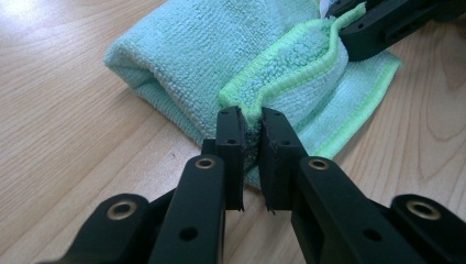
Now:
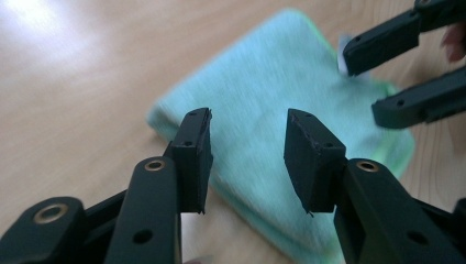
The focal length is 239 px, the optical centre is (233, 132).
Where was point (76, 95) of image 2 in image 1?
[34, 47]
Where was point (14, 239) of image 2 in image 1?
on the gripper
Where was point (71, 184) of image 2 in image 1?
[27, 135]
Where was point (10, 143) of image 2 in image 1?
out of view
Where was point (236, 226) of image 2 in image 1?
hidden
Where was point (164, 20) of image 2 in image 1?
out of view
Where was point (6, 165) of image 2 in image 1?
out of view
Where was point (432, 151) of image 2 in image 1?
[424, 90]
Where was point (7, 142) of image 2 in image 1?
out of view
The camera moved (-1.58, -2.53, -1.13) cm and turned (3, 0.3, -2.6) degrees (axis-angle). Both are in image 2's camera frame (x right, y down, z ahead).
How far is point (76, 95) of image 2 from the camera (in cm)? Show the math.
Match in image 1: (34, 47)
Lens distortion: small
With the camera's turn undone = (34, 47) rotated by (-3, -0.3, 2.6) degrees = (39, 52)
Disparity in y = 52 - 95 = -43 px
Pixels from centre = 52 - 132 = -80 px
Depth = (focal length * move down - pixels from centre * move ahead) / disparity = (239 * (-2.53) - (-80) * (-1.13)) / (-43) = (-604.67 - 90.4) / (-43) = -695.07 / (-43) = 16.2 cm
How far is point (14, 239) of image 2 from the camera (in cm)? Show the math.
Match in image 1: it moves with the camera, so can't triangulate
Depth ≈ 4.9 cm
